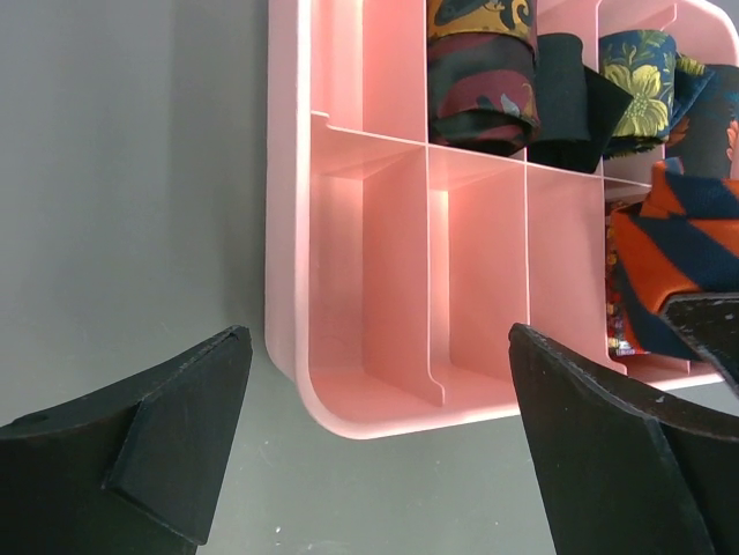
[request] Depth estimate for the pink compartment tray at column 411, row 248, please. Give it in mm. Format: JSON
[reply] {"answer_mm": 212}
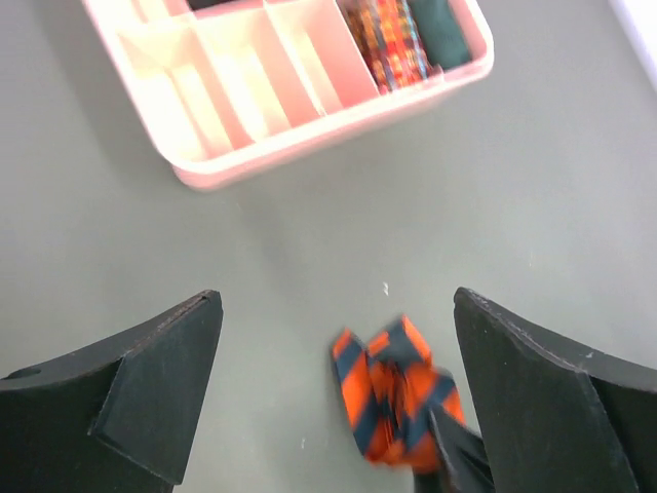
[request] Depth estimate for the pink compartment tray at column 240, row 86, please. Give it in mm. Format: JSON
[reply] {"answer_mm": 354}
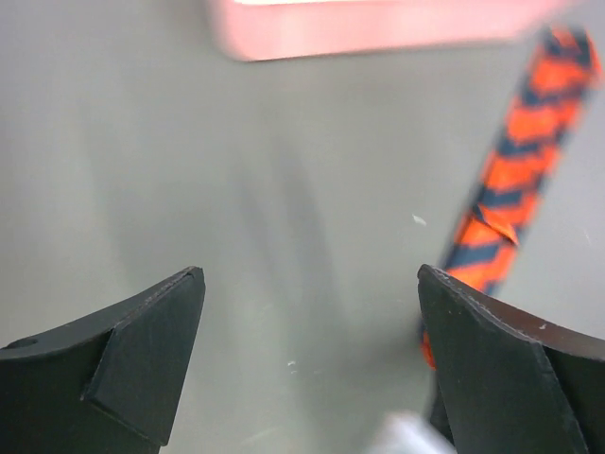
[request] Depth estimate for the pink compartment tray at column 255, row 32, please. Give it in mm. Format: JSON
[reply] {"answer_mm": 254}
